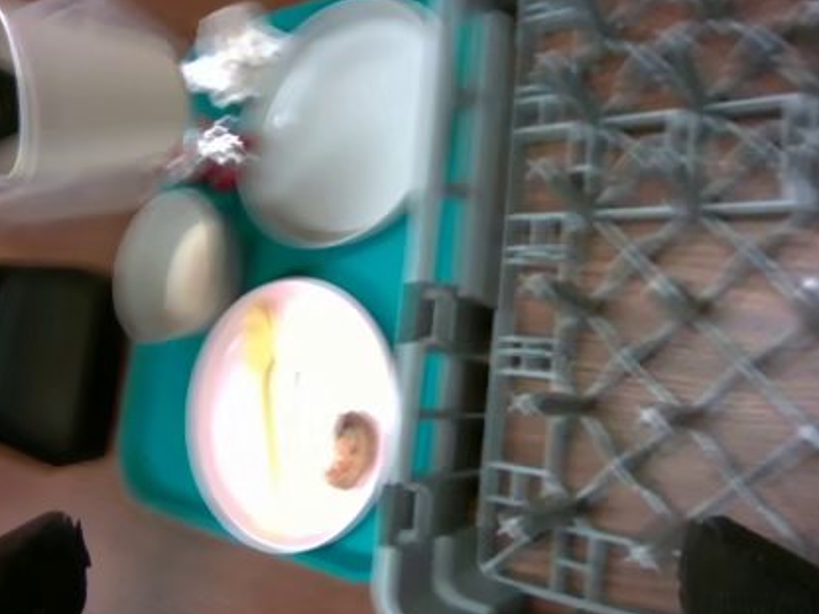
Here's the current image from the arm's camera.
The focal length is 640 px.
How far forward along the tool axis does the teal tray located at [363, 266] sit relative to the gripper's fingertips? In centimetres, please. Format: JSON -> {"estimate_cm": 35.0}
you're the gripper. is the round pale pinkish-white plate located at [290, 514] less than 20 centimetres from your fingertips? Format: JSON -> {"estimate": false}
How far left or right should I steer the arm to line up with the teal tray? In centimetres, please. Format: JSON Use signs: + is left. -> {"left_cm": 1.6}
